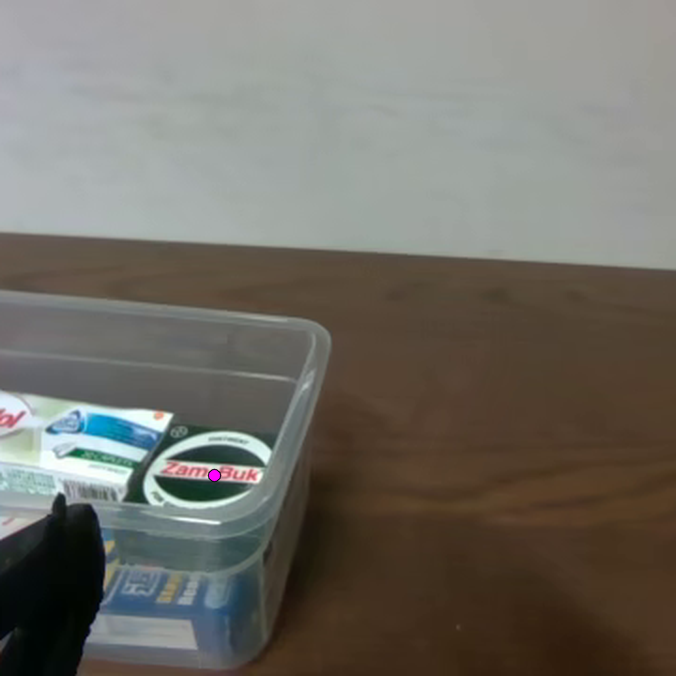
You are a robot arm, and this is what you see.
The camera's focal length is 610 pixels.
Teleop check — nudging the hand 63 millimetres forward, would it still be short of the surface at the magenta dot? Yes
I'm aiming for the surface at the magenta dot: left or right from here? Left
